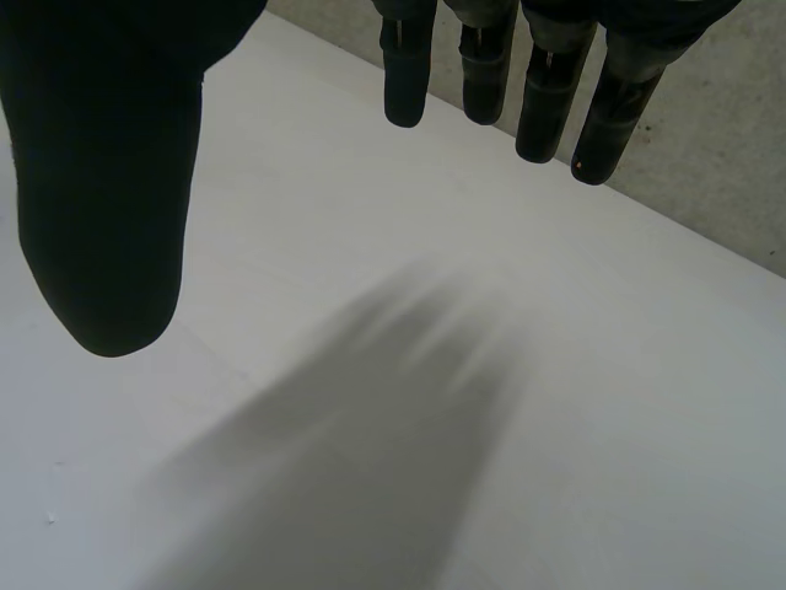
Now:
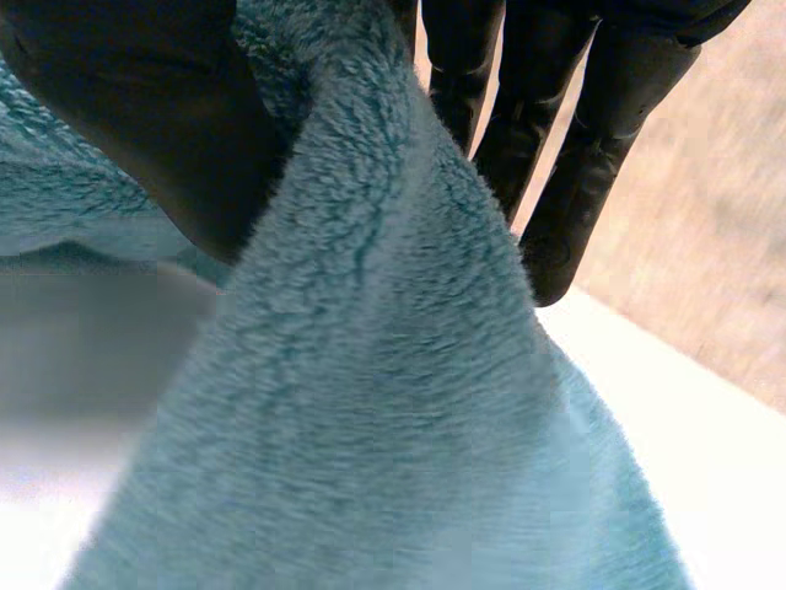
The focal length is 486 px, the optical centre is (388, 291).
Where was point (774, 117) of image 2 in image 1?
out of view
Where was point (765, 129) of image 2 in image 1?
out of view
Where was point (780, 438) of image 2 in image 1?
out of view
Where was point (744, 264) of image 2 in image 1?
out of view
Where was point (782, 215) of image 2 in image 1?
out of view
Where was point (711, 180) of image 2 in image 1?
out of view
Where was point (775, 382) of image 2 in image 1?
out of view
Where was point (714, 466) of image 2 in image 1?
out of view
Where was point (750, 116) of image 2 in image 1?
out of view
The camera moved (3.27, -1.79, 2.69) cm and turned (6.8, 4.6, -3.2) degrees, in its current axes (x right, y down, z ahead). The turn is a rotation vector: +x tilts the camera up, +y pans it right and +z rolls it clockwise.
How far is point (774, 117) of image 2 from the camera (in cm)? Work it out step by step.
Match in image 1: out of view, so can't triangulate
Depth by eye ≈ 46.4 cm
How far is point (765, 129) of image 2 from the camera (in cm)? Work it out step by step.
Match in image 1: out of view, so can't triangulate
Depth by eye ≈ 47.0 cm
